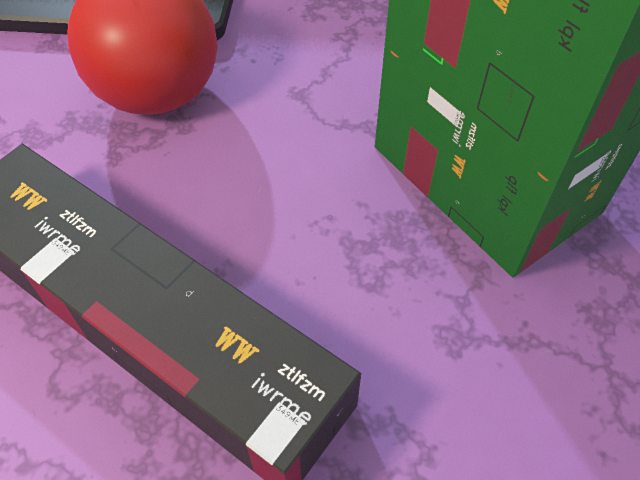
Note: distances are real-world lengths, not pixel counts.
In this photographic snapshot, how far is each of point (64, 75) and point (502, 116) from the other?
0.260 m

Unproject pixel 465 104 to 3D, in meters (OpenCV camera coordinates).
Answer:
(0.060, -0.056, 0.270)

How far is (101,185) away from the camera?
1.110 feet

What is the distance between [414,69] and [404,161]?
0.058 meters

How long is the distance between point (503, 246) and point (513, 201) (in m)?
0.030

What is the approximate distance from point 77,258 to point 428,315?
15.3 cm

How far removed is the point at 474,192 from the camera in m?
0.296

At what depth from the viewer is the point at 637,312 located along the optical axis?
0.296 m

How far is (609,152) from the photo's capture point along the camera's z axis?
0.864 feet

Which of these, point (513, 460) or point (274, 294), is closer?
point (513, 460)

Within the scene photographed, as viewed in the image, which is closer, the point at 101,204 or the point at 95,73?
the point at 101,204

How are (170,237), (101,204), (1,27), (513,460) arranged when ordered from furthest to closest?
(1,27)
(170,237)
(101,204)
(513,460)

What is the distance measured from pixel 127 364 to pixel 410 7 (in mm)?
185

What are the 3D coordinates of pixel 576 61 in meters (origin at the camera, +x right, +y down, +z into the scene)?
(0.083, -0.057, 0.212)

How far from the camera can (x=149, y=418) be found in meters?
0.269

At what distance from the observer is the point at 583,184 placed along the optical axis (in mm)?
272

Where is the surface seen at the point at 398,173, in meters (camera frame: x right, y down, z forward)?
(0.041, -0.035, 0.343)

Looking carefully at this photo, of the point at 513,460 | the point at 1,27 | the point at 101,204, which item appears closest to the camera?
the point at 513,460

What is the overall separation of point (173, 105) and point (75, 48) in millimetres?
54

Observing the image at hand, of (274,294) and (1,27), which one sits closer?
(274,294)

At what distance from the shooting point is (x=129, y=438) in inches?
10.40

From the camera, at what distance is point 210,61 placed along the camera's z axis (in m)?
0.344

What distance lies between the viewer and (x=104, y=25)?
0.312 m
